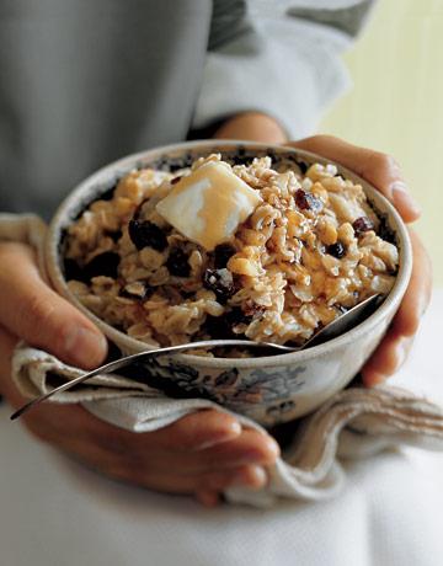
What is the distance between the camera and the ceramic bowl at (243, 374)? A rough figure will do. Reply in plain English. Around 480 mm.
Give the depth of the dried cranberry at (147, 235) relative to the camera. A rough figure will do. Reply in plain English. Close to 509 mm.
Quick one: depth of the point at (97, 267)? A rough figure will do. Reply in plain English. Maybe 529 mm.
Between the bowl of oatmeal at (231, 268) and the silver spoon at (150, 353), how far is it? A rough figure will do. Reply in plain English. roughly 47 mm
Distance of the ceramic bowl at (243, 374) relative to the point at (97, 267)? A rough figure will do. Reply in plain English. I'd say 91 mm.
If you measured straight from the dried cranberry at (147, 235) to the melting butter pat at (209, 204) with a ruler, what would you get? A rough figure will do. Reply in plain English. About 35 mm apart.
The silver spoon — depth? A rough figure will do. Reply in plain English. Around 476 mm.
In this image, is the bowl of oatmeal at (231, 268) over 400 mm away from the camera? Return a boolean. true
